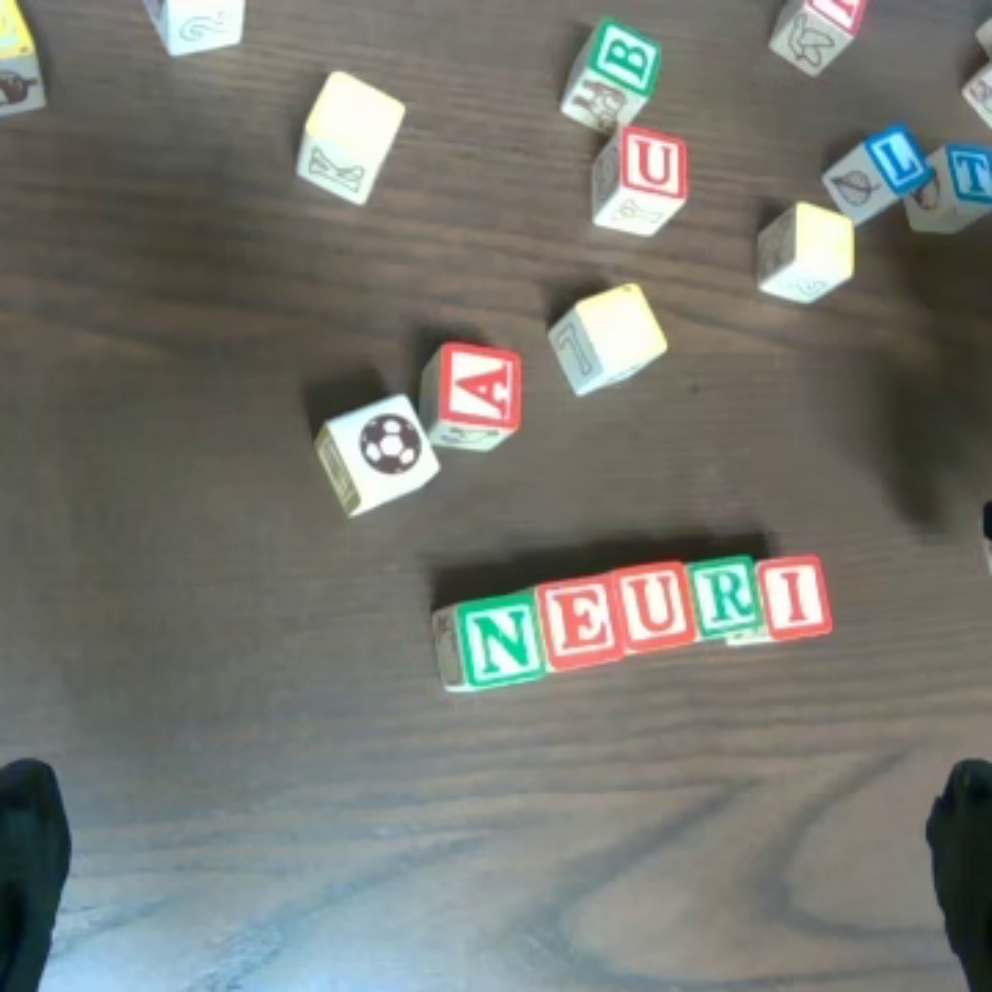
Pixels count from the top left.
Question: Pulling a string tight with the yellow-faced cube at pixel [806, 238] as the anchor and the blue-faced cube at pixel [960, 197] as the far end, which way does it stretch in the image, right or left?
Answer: Right.

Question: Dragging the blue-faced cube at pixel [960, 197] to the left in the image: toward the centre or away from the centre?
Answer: Toward the centre.

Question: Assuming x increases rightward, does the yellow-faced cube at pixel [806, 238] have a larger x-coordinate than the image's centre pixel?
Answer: Yes.

